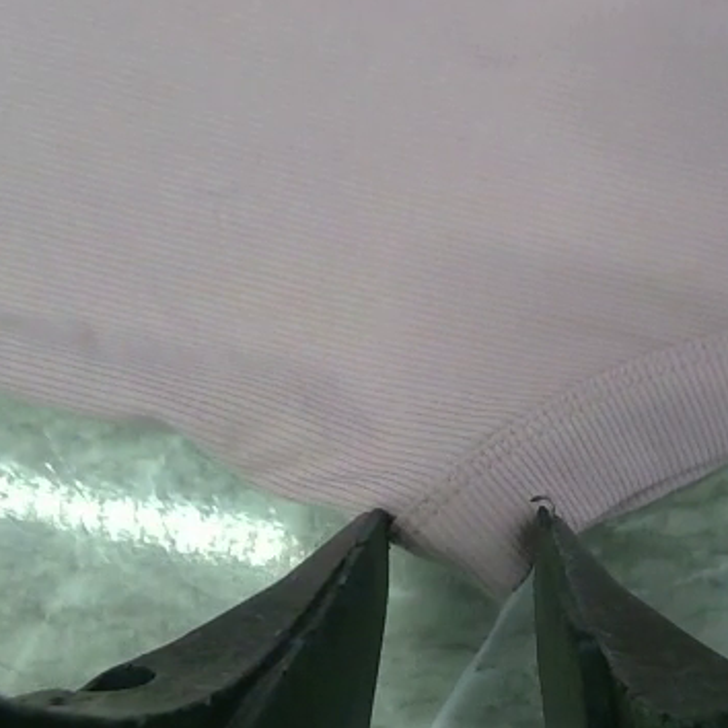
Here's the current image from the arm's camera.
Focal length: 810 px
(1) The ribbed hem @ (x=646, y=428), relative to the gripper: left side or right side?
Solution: right
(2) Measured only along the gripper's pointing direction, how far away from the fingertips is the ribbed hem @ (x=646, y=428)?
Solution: 2.5 centimetres
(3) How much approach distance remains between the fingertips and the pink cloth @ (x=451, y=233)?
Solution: 5.4 centimetres
